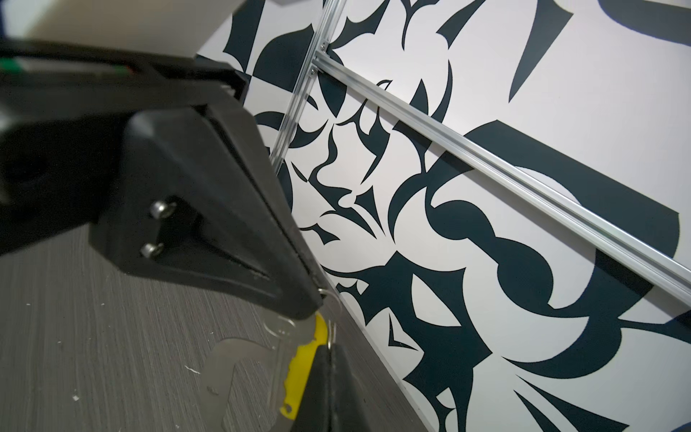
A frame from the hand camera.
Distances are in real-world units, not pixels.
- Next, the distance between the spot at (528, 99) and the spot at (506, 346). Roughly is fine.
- 15 inches
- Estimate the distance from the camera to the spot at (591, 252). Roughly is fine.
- 13 inches
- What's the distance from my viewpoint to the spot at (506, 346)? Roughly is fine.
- 16 inches
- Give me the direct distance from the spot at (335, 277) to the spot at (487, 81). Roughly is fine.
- 20 inches
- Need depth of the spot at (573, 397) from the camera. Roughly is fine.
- 14 inches
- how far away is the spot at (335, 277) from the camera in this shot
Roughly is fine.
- 26 inches
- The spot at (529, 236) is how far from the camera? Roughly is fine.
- 15 inches
